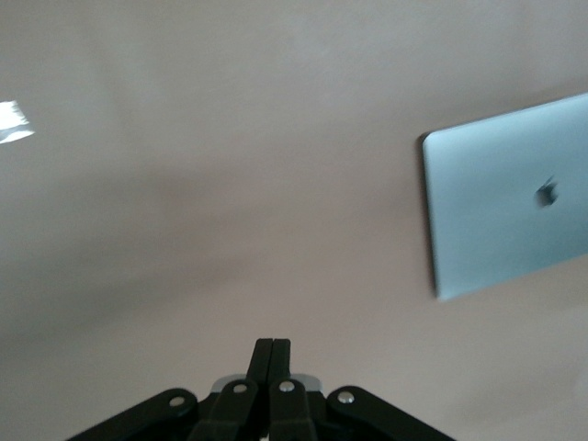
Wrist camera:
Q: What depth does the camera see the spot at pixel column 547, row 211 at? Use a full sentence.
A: Measured from the camera, the spot at pixel column 547, row 211 is 44.5 cm away.
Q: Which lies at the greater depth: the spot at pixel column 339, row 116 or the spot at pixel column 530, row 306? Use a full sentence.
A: Comparing how far the spot at pixel column 339, row 116 and the spot at pixel column 530, row 306 are from the camera, the farther is the spot at pixel column 530, row 306.
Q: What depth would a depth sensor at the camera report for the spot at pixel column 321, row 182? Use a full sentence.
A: The spot at pixel column 321, row 182 lies at roughly 37.7 cm from the camera.
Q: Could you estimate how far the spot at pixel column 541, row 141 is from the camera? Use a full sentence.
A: In this image, the depth of the spot at pixel column 541, row 141 is roughly 41.3 cm.
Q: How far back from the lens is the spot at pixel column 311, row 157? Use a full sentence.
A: From where the picture was taken, the spot at pixel column 311, row 157 is about 36.7 cm away.
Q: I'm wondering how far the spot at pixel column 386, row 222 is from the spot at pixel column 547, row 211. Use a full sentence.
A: The direct distance between the spot at pixel column 547, row 211 and the spot at pixel column 386, row 222 works out to 21.8 cm.
